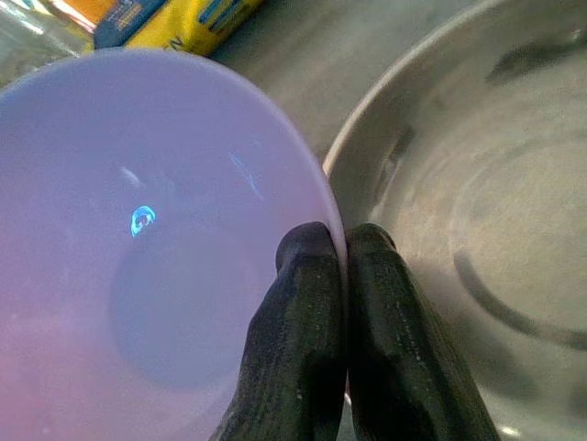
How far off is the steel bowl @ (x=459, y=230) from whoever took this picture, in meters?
0.135 m
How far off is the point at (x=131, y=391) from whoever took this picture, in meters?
0.132 m
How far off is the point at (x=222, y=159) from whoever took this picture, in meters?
0.125 m
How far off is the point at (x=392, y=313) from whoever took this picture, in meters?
0.063 m
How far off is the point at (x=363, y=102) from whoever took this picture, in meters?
0.152 m
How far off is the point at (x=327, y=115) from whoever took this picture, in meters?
0.210 m
